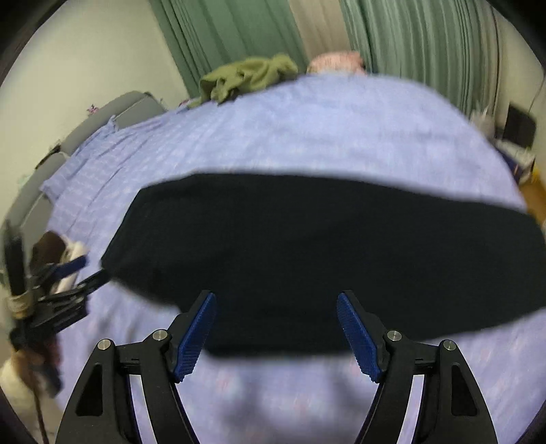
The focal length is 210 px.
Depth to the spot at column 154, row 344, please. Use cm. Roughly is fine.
around 6 centimetres

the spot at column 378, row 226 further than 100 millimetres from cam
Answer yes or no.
yes

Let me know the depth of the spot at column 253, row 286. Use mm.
around 218 millimetres

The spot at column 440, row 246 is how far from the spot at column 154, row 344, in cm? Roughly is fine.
around 30 centimetres

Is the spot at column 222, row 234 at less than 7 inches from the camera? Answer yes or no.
no

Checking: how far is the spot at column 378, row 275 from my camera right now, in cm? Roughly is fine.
around 21 centimetres

